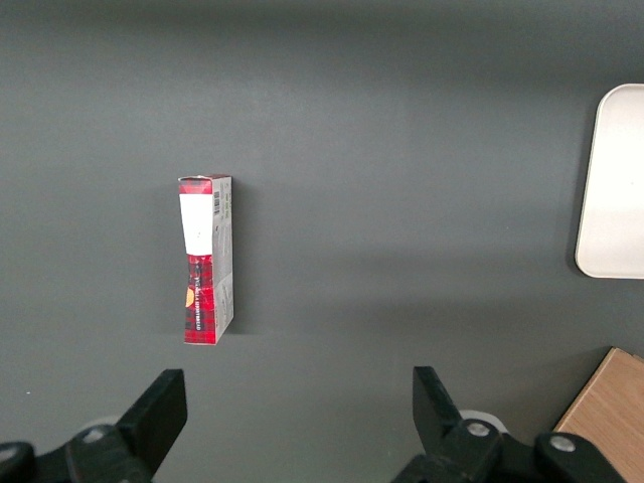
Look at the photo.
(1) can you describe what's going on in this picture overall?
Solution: a tall red and white box with a plaid pattern lies on a plain grey surface, left of center. there's a white rounded-corner tray or panel cut off at the right edge and a brown wooden-looking piece in the bottom right corner. two black gripper fingers poke in from the bottom, and neither is holding anything.
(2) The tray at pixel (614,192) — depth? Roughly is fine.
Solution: That's 53 cm.
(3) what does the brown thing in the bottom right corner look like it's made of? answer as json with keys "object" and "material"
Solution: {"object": "brown block or board", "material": "wood"}
